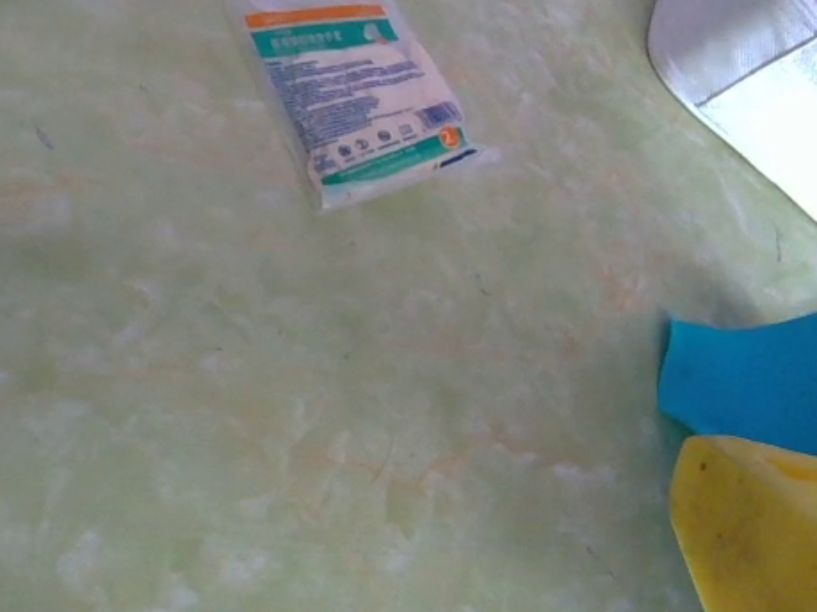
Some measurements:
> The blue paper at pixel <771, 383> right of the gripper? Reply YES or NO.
YES
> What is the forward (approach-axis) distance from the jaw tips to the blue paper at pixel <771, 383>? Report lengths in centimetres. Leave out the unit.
15.9
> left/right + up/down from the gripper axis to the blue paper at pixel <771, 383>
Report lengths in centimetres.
right: 19.2, then down: 13.8
